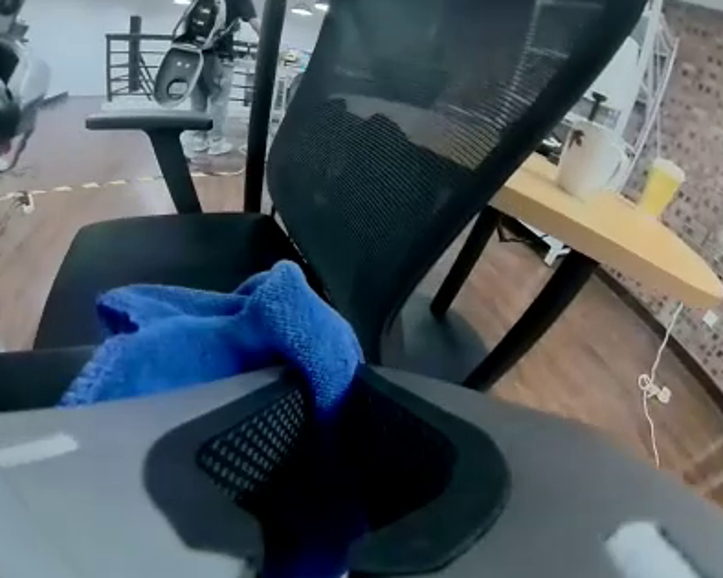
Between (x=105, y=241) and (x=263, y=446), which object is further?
(x=105, y=241)

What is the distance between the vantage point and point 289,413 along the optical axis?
9.0cm

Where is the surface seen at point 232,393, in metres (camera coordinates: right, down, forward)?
(-0.038, 0.033, 0.079)

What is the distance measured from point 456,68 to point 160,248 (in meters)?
0.556

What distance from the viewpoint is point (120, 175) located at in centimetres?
137.6

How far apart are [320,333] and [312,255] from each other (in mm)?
342

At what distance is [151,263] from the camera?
0.423 m

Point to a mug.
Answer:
(591, 155)

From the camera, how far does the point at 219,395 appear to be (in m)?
0.077

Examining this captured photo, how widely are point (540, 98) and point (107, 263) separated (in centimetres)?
64.8

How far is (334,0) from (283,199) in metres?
0.391

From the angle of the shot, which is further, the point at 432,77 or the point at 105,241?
the point at 105,241

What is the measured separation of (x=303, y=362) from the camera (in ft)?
0.320

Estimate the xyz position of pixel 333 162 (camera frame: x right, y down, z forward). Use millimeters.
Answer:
(-39, -179, 363)

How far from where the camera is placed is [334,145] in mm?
359

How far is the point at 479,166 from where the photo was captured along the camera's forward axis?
0.212m

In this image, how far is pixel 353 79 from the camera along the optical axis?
319 millimetres

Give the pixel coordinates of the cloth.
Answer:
(230, 325)

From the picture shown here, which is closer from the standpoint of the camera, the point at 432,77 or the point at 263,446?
the point at 263,446
